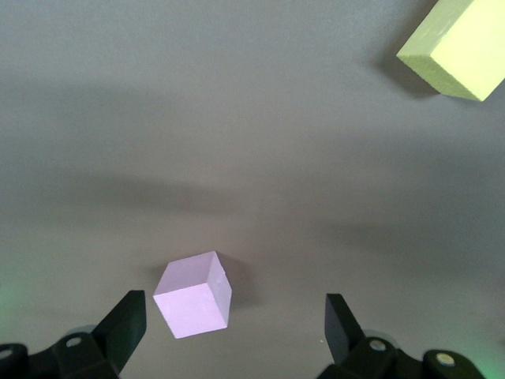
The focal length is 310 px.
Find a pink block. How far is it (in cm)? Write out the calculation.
Location: (193, 294)
Edges: (183, 259), (203, 332)
Size in pixels = √((203 - 183)² + (332 - 259)²) = 76 px
Physical size ≈ 8.1 cm
Distance from the camera = focal length × physical size / size in pixels = 310 × 8.1 / 76 = 33.0 cm
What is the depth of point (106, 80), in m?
0.281
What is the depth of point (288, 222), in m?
0.338
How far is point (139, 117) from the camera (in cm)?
29.4
